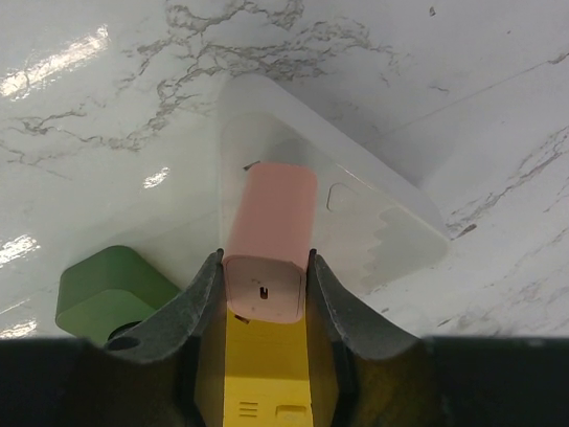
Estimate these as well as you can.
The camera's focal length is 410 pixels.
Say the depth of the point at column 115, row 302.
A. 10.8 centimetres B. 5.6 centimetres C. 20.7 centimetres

C

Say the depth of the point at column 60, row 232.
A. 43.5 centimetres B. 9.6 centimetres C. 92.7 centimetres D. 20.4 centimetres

D

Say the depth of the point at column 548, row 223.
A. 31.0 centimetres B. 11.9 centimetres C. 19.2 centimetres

A

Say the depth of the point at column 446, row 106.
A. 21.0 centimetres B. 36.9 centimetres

A

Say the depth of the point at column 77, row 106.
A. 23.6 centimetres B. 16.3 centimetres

B

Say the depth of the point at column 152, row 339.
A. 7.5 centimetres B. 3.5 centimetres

A

